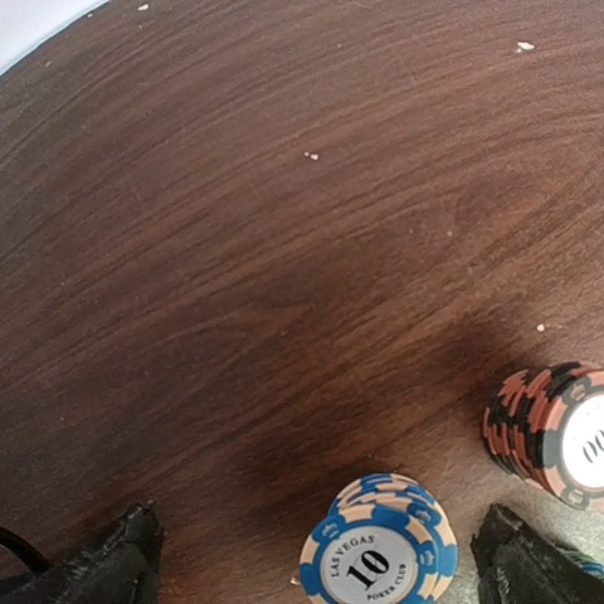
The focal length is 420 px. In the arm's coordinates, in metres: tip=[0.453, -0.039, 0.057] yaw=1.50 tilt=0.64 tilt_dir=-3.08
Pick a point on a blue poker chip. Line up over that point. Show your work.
Blue poker chip: pixel (370, 553)
Where the gripper would land: (324, 516)
Gap right in the picture ≈ 0.013 m
Gap up in the picture ≈ -0.011 m
Picture right, in the arm's axes = (cos(yaw), sin(yaw)) = (cos(1.50), sin(1.50)) = (0.071, 0.997)
Picture up, in the arm's axes = (-sin(yaw), cos(yaw)) = (-0.997, 0.071)
Move = gap right × picture right + gap up × picture up = 0.013 × (0.071, 0.997) + (-0.011) × (-0.997, 0.071) = (0.012, 0.012) m
Goal = tip + move = (0.453, -0.039) + (0.012, 0.012) = (0.465, -0.027) m
Distance to move = √(0.012² + 0.012²) = 0.017 m
Lined up to begin with (within 0.02 m)? 0.017 < 0.02, so yes
